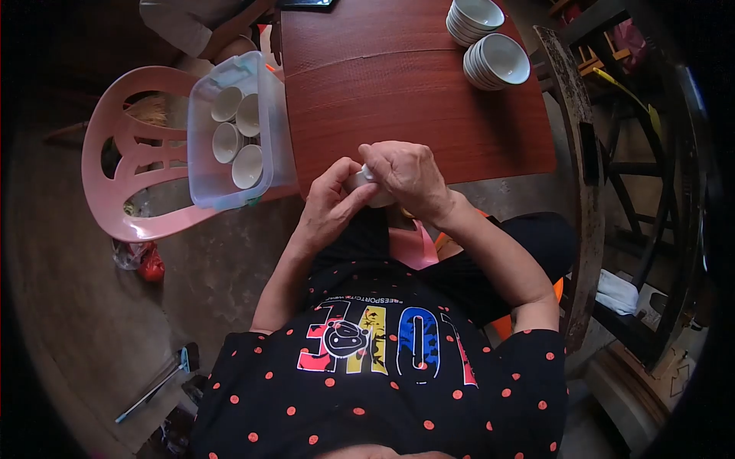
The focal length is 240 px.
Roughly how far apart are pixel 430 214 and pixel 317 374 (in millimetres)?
210

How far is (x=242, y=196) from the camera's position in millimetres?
402

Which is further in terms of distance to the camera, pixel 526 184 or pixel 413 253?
pixel 526 184

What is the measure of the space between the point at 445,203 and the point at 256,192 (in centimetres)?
32.4

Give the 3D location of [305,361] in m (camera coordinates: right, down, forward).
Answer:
(-0.060, 0.142, 0.208)

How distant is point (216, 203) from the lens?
41.5cm

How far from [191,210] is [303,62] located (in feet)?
1.412

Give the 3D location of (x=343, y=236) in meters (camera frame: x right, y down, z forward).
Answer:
(-0.043, 0.025, 0.509)

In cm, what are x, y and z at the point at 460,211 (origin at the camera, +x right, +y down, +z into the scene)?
(11.4, -1.6, 26.0)

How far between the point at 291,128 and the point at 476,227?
388 millimetres

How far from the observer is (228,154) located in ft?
1.615

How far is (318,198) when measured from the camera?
0.866 feet

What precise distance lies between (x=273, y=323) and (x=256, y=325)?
0.170 ft

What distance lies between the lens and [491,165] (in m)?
0.421

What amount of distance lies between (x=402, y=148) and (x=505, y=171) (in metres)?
0.317

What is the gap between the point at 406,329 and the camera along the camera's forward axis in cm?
25.4

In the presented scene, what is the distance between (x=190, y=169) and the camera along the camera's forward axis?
0.416 meters

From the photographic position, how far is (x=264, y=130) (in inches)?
14.92

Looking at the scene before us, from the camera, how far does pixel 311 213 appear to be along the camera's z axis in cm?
27.1
